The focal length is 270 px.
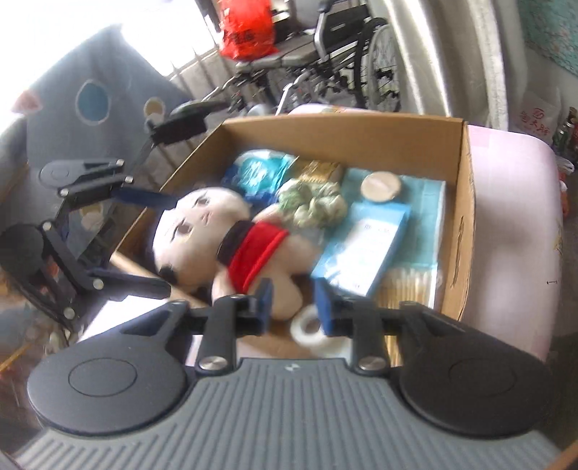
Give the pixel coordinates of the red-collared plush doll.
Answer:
(224, 242)

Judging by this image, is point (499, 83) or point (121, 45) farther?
point (121, 45)

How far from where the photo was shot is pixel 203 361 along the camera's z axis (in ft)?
0.199

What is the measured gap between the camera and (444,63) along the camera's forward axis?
549 millimetres

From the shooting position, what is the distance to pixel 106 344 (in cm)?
5.8

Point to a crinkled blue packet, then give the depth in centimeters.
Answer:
(260, 169), 39.7 centimeters

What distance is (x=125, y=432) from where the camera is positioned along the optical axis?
34mm

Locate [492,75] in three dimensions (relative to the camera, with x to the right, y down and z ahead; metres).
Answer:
(0.549, -0.425, 0.507)

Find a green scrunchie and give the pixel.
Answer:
[314, 204]

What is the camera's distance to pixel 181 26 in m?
1.152

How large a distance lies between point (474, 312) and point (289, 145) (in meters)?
0.346

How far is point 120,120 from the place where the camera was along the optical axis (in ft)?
3.696

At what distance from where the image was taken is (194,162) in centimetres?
38.4

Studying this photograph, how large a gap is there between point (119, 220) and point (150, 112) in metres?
0.668

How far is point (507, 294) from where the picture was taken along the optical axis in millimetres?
256

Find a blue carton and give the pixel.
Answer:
(361,246)

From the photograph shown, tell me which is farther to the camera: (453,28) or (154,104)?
(154,104)

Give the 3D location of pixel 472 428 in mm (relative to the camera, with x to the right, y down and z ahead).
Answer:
(35, 39, 33)

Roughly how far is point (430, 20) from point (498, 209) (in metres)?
0.526

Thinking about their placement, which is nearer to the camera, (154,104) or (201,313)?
(201,313)

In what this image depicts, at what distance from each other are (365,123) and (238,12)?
106.5 centimetres
